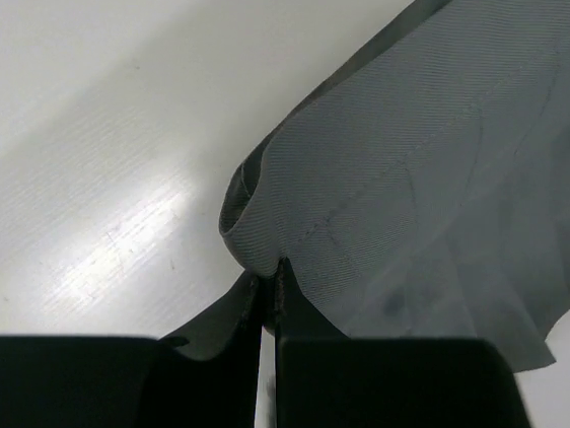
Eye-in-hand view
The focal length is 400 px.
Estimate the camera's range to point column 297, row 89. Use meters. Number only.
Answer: 0.333
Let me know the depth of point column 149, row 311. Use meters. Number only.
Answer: 0.326
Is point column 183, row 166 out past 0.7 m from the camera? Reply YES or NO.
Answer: NO
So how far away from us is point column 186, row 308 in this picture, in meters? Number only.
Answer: 0.331
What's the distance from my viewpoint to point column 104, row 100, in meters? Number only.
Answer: 0.307
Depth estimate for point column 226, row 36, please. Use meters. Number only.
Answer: 0.320
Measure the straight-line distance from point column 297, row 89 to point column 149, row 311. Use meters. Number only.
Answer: 0.221
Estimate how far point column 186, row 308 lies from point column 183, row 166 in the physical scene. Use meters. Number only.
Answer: 0.118
